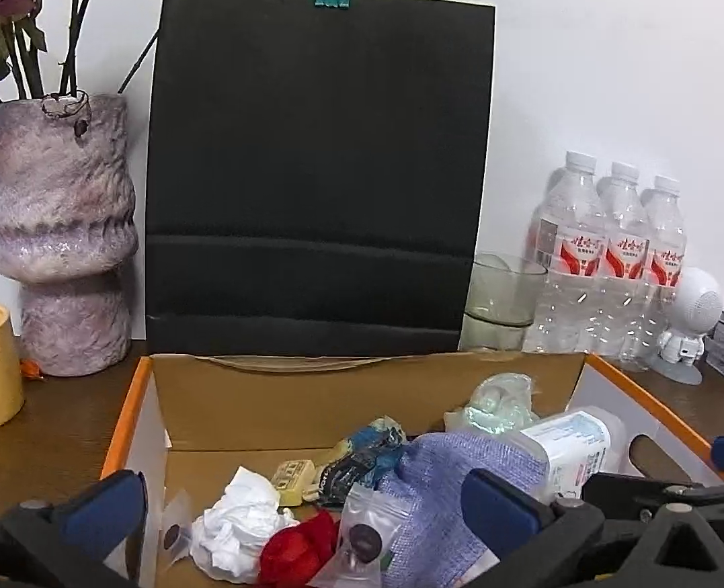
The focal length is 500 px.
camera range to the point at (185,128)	13.2 in
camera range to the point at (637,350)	21.1 in
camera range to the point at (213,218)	14.1 in
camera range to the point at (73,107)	12.1 in
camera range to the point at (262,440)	12.5 in
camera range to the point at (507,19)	17.3 in
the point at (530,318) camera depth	18.5 in
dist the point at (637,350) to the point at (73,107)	24.4 in
